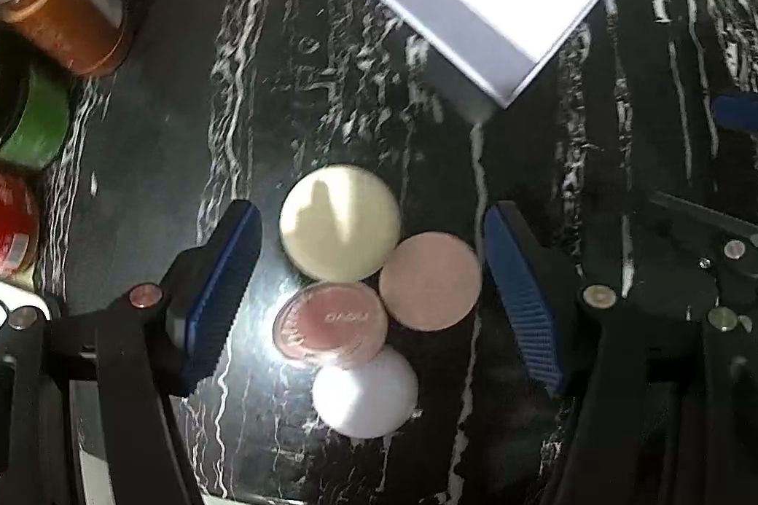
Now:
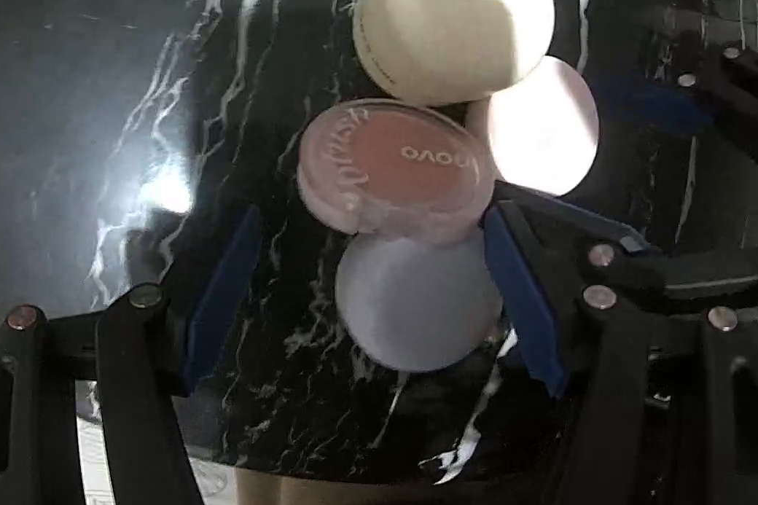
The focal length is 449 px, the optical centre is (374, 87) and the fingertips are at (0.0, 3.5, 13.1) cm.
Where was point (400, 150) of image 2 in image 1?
[325, 317]
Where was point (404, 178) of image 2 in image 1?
[328, 335]
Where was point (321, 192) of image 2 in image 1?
[284, 352]
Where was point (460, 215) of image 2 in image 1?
[361, 349]
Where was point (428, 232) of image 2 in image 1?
[350, 360]
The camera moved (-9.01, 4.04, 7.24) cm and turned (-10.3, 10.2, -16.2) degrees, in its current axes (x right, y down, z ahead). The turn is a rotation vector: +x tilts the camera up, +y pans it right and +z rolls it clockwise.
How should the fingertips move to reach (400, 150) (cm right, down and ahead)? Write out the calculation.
Match in image 1: (325, 317)
Lens distortion: too large to triangulate
Depth: about 12.6 cm
Right of the camera = (x - centre x) * depth / focal length = (400 - 374) * 12.6 / 449 = 0.7 cm
Down from the camera = (y - centre y) * depth / focal length = (150 - 87) * 12.6 / 449 = 1.8 cm
Offset = (right, down, depth) - fingertips = (0.7, 1.8, 12.6) - (0.0, 3.5, 13.1) = (0.7, -1.7, -0.5) cm
Between the fingers? maybe
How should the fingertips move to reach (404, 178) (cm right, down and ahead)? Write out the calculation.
Match in image 1: (328, 335)
Lens distortion: too large to triangulate
Depth: about 12.0 cm
Right of the camera = (x - centre x) * depth / focal length = (404 - 374) * 12.0 / 449 = 0.8 cm
Down from the camera = (y - centre y) * depth / focal length = (178 - 87) * 12.0 / 449 = 2.4 cm
Offset = (right, down, depth) - fingertips = (0.8, 2.4, 12.0) - (0.0, 3.5, 13.1) = (0.8, -1.1, -1.1) cm
Between the fingers? maybe
